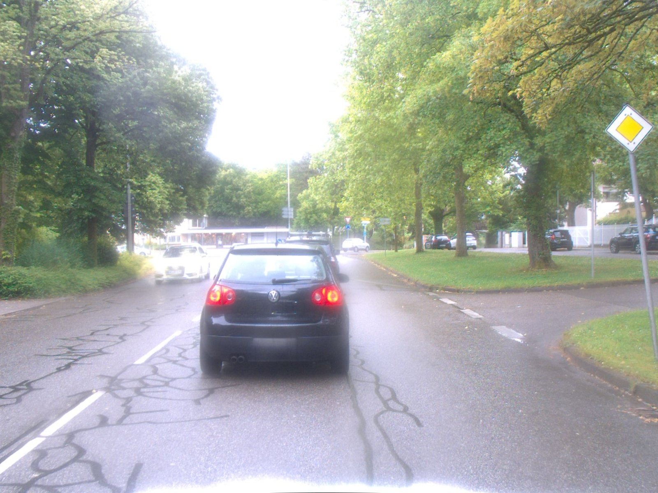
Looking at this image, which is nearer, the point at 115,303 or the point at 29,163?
the point at 115,303

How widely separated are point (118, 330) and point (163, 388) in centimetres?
538

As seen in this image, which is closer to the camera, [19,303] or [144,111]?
[19,303]

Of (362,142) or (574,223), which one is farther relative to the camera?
(574,223)

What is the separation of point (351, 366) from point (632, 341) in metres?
4.33

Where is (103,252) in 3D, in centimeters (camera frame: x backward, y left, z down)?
(-2941, 1004, 27)

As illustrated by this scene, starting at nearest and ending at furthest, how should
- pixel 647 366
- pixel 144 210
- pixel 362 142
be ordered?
1. pixel 647 366
2. pixel 362 142
3. pixel 144 210

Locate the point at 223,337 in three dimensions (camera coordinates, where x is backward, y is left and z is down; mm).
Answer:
(-7036, 1124, 923)

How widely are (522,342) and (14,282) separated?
1535cm

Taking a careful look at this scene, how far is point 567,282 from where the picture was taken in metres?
19.0

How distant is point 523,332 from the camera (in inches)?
440

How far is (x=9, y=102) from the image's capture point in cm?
1843

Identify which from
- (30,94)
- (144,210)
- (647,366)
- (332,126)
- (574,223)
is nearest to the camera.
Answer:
(647,366)

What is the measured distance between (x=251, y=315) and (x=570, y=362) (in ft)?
14.4

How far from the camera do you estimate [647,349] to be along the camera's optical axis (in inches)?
340

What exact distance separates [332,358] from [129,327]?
6.05 metres

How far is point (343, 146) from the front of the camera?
39.0 metres

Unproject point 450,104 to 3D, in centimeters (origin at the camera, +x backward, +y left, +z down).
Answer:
(-1949, -357, -397)

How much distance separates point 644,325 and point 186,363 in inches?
276

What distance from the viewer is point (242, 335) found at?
23.4ft

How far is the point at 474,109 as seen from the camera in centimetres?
2164

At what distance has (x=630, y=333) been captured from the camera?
31.1ft

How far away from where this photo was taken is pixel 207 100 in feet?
92.5
